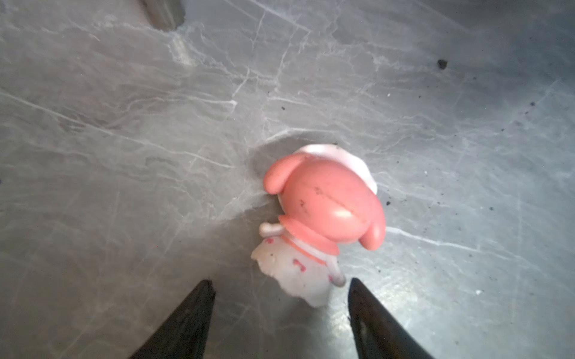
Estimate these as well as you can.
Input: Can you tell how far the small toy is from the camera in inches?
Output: ~3.2 in
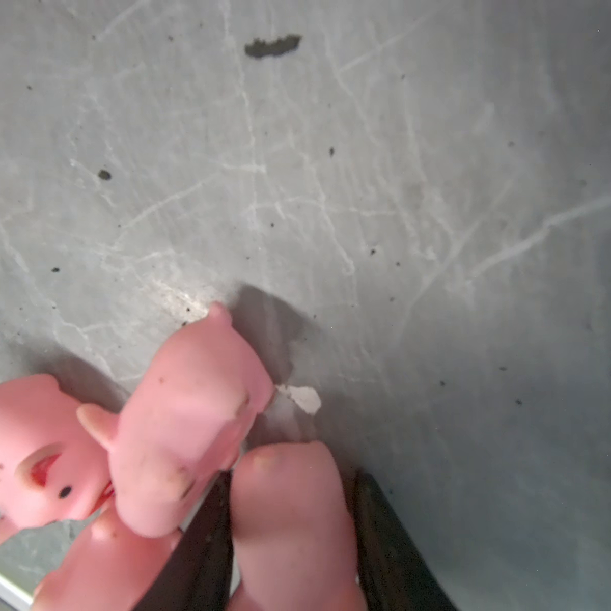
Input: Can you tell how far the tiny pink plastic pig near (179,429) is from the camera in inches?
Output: ~2.9 in
